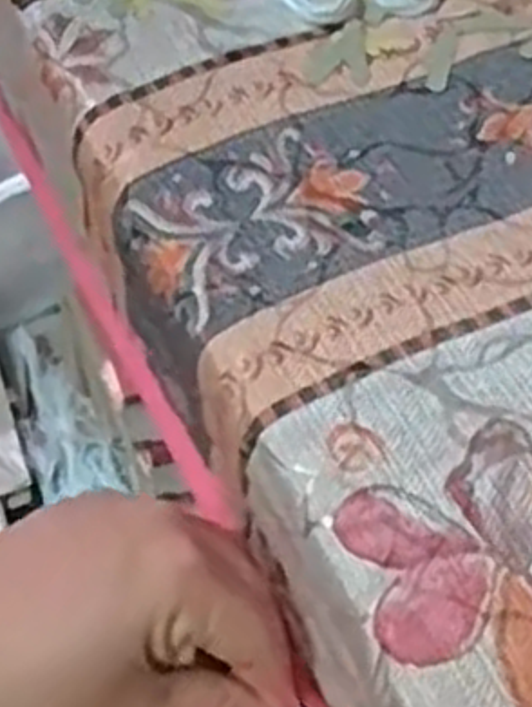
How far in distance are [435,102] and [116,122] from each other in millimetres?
111

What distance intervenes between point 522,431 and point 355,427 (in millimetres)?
49

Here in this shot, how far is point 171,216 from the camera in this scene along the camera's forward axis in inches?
15.02

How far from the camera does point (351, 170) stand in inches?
15.56

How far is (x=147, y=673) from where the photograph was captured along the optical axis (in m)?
0.37

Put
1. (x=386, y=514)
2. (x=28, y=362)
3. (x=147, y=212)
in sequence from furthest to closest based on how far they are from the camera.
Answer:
(x=28, y=362), (x=147, y=212), (x=386, y=514)

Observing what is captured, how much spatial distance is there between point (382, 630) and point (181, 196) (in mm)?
147

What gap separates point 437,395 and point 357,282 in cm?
4.3

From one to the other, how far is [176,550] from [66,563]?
33 millimetres

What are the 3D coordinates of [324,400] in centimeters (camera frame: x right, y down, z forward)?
(1.7, 1.3, 35.9)

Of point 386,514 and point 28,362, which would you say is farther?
point 28,362

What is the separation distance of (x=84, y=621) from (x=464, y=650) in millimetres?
106

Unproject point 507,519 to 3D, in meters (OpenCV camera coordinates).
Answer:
(0.068, 0.046, 0.347)

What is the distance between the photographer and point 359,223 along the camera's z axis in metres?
0.39

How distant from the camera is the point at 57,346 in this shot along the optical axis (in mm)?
1073

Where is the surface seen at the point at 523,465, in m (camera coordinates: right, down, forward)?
(0.074, 0.031, 0.353)

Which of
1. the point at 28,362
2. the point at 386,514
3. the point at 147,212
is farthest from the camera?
the point at 28,362

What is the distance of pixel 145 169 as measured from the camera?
0.39 m

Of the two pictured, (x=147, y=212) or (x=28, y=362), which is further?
(x=28, y=362)

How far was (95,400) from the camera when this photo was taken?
0.96 m

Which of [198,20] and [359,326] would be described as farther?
[198,20]

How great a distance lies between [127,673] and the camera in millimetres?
362

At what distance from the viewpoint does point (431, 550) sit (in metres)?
0.34
